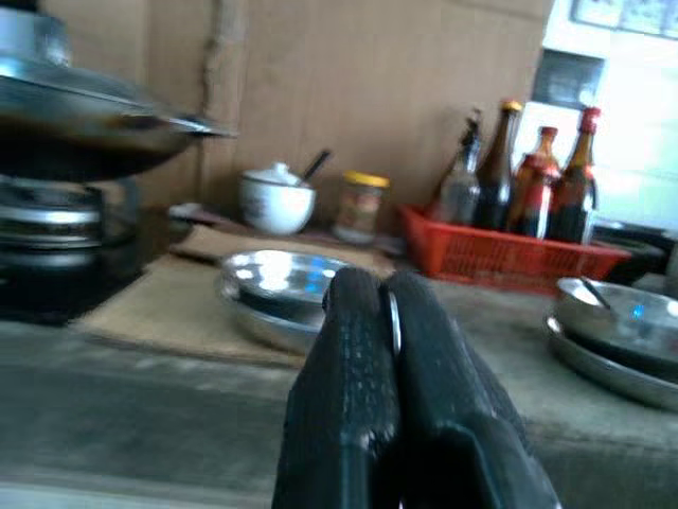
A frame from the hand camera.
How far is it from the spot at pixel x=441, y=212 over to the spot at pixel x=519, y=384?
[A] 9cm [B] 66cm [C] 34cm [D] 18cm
C

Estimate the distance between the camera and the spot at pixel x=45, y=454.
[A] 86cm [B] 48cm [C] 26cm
C

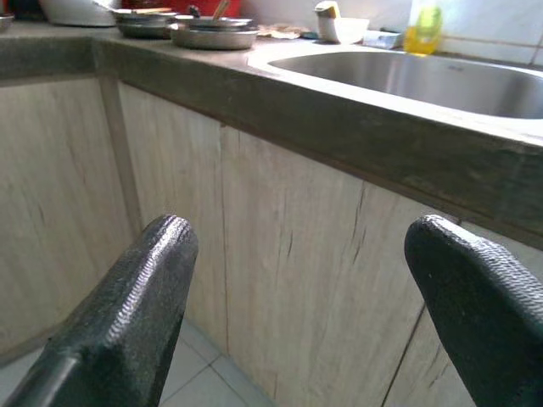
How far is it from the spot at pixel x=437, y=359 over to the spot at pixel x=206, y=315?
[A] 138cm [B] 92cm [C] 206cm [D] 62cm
D

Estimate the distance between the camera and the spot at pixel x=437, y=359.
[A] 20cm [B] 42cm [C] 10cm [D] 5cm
B

